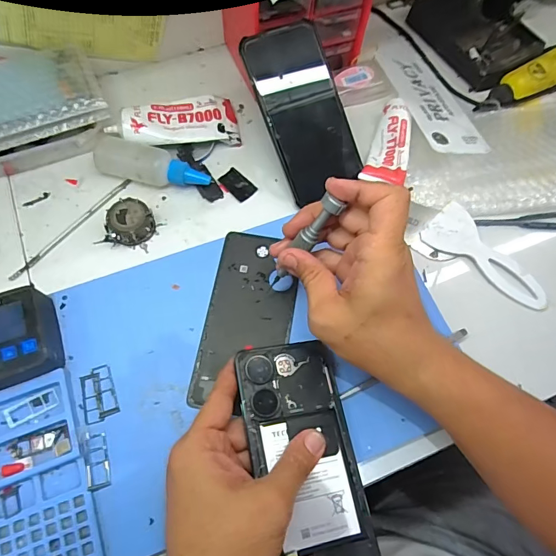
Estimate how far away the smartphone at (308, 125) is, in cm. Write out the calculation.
Opposite edges: (261, 32), (321, 197)
Physical size across the view ≈ 17.0 cm
Size in the image = √((321 − 261)² + (197 − 32)²) = 176 px
Focal length ≈ 420 px
Distance = focal length × physical size ÷ size in the image = 420 × 17.0 ÷ 176 = 40.6 cm
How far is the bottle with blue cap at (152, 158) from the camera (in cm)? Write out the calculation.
Opposite edges: (93, 151), (212, 181)
Physical size across the view ≈ 11.8 cm
Size in the image = √((212 − 93)² + (181 − 151)²) = 123 px
Distance = focal length × physical size ÷ size in the image = 420 × 11.8 ÷ 123 = 40.3 cm
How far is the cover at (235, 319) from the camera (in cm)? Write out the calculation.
Opposite edges: (240, 232), (197, 408)
Physical size across the view ≈ 15.6 cm
Size in the image = √((240 − 197)² + (408 − 232)²) = 181 px
Distance = focal length × physical size ÷ size in the image = 420 × 15.6 ÷ 181 = 36.2 cm
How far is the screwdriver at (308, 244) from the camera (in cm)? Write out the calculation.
Opposite edges: (336, 198), (273, 290)
Physical size across the view ≈ 8.8 cm
Size in the image = √((336 − 273)² + (290 − 198)²) = 112 px
Distance = focal length × physical size ÷ size in the image = 420 × 8.8 ÷ 112 = 33.0 cm
